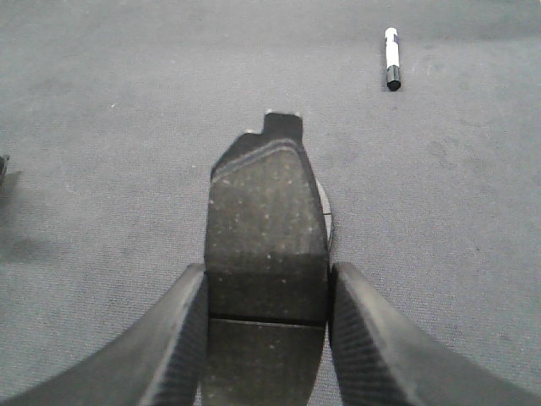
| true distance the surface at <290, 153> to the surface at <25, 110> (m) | 0.58 |
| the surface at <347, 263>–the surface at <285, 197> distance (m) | 0.03 |
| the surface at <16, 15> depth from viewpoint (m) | 0.80 |
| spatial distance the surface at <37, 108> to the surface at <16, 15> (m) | 0.35 |
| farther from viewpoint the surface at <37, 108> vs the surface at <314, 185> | surface at <37, 108> |
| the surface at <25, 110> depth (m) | 0.59 |
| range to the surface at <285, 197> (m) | 0.12 |
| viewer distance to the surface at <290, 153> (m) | 0.13 |
